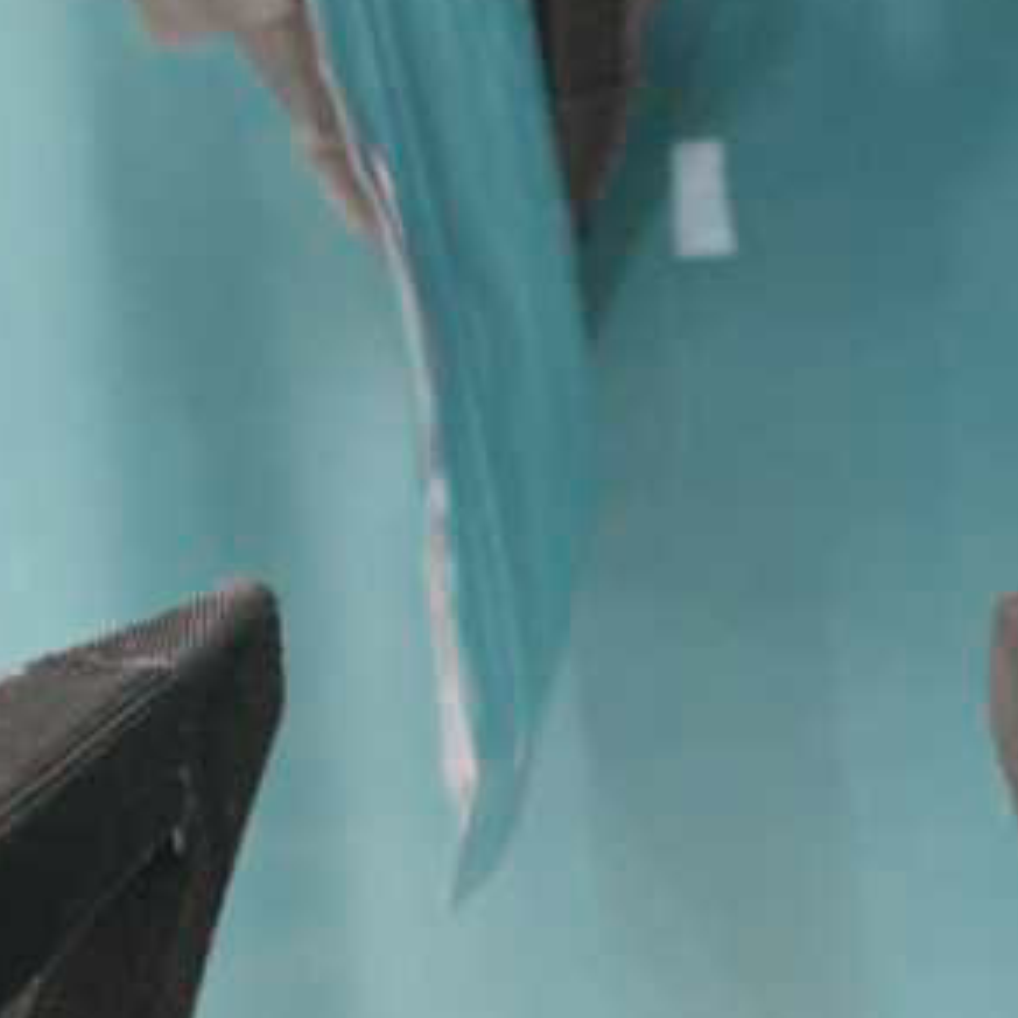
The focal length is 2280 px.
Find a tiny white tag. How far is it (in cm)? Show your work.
Location: (701, 159)
Edges: (697, 140), (707, 255)
Size in pixels = sqrt((707 - 697)^2 + (255 - 140)^2) = 115 px
Physical size ≈ 1.8 cm
Distance = focal length * physical size / size in pixels = 2280 * 1.8 / 115 = 35.7 cm
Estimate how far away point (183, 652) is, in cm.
13.6
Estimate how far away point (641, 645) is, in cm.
37.5
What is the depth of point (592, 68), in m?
0.29
